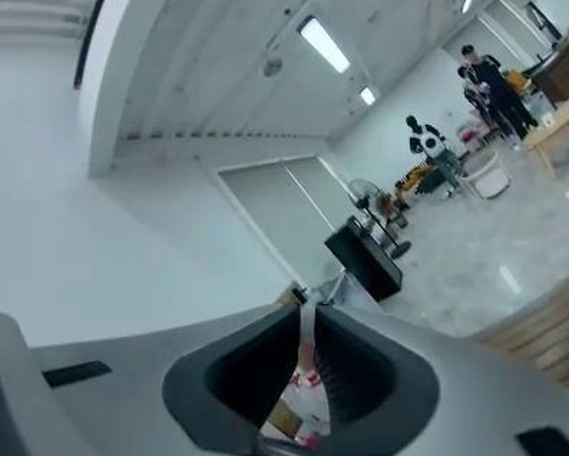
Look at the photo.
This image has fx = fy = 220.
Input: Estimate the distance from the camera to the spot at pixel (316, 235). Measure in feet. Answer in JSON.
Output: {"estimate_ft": 10.5}
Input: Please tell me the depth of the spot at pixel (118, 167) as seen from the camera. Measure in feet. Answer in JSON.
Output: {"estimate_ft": 5.2}
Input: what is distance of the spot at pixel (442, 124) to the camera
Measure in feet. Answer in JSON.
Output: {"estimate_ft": 12.5}
